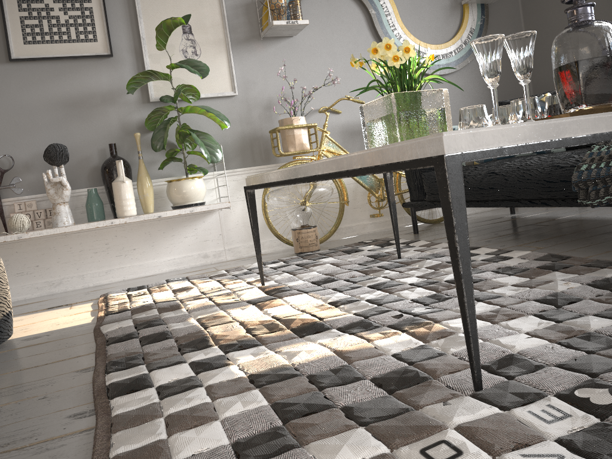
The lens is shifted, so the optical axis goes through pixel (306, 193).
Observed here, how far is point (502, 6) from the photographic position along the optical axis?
176 inches

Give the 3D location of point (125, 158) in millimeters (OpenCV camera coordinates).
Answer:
(-1141, -223, 3338)

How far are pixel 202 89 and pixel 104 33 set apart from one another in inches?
26.9

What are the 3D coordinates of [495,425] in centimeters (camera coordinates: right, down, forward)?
(30, 37, 83)

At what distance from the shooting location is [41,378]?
152cm

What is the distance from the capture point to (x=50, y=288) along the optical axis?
10.3 feet

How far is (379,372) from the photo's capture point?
1147mm

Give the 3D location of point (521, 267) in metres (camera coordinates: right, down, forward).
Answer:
(0.82, 0.28, 2.01)

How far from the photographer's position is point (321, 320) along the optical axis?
164cm

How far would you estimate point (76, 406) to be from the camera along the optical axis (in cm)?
126

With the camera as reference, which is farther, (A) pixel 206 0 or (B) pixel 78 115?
(A) pixel 206 0

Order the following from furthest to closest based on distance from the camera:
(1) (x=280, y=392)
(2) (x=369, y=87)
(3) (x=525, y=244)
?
(3) (x=525, y=244)
(2) (x=369, y=87)
(1) (x=280, y=392)

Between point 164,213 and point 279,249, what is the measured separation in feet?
2.91

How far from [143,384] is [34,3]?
2758 mm

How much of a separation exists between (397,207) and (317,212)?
3.38ft

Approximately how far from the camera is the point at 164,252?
3406 mm

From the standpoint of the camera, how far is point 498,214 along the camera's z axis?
3.94 m

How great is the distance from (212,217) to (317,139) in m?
0.88

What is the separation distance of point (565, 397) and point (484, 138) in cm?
47

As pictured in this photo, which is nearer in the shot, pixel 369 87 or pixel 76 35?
pixel 369 87

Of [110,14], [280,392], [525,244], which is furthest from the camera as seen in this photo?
[110,14]

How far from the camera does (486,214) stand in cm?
402

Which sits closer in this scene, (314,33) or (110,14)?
(110,14)
